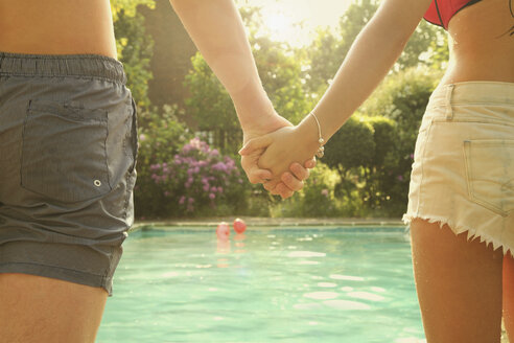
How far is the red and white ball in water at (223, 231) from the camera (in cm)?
1022.7
